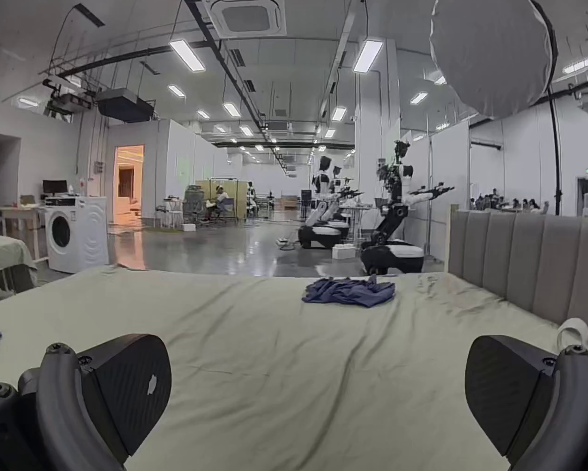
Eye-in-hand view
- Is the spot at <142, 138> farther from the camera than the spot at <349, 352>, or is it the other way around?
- The spot at <142, 138>
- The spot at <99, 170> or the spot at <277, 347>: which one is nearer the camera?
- The spot at <277, 347>
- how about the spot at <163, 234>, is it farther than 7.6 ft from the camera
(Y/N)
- Y
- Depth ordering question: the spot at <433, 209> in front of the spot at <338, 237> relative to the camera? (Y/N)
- Y
